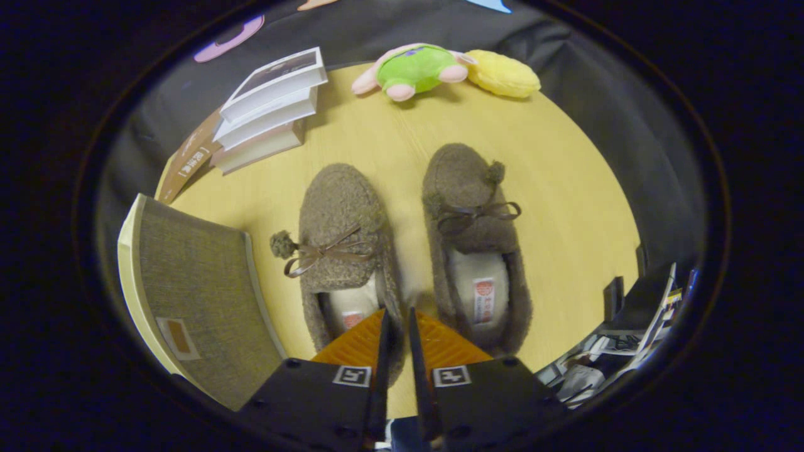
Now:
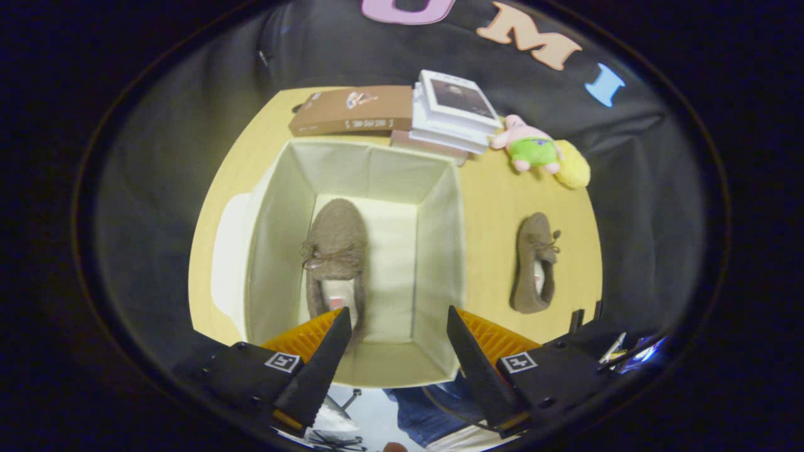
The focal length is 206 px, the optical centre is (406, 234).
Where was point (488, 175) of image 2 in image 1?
[350, 131]
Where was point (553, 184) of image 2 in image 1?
[488, 102]
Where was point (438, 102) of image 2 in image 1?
[240, 92]
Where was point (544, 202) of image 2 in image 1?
[480, 130]
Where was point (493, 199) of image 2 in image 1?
[361, 162]
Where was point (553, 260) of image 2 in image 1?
[504, 238]
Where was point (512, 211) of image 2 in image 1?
[408, 164]
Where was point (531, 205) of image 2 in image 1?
[448, 142]
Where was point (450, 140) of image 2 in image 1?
[261, 123]
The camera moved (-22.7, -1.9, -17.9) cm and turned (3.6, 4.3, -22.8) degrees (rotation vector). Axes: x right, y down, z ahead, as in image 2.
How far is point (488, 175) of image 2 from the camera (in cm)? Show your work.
Match in image 1: (350, 131)
Lens distortion: too large to triangulate
Estimated depth: about 44.6 cm
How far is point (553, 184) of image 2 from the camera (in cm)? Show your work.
Match in image 1: (488, 102)
Lens distortion: too large to triangulate
Estimated depth: about 50.4 cm
